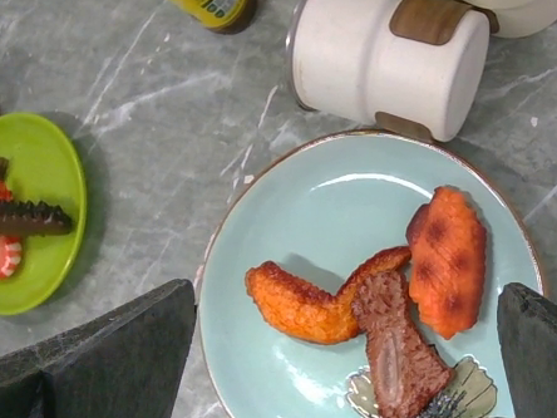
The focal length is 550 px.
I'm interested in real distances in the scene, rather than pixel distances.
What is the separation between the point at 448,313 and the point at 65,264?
10.77 inches

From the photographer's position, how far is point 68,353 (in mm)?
98

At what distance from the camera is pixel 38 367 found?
0.302 ft

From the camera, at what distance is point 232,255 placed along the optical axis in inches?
13.33

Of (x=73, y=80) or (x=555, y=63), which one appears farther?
(x=73, y=80)

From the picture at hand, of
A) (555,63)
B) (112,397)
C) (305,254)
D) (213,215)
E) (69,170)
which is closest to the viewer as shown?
(112,397)

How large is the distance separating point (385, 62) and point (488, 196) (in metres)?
0.085

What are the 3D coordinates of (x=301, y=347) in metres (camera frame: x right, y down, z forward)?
(0.014, 0.081, 0.320)

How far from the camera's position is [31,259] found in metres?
0.446

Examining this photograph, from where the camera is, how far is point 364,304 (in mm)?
286

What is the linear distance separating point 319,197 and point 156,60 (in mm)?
174

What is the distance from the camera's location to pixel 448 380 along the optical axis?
27.1 cm

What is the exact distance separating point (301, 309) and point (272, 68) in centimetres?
16.0

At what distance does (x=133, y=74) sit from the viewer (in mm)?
421

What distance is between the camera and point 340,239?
12.37 inches

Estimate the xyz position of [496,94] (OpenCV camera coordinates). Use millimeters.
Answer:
(121, -64, 289)

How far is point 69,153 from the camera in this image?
0.416 m

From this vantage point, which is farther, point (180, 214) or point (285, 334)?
point (180, 214)

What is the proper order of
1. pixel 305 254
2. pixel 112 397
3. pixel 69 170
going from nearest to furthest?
pixel 112 397, pixel 305 254, pixel 69 170

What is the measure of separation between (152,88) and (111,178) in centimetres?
7.2

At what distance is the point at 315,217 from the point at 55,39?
280mm

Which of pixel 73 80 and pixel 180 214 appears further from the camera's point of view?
pixel 73 80

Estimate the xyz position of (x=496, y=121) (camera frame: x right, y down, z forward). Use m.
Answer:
(0.120, -0.049, 0.287)
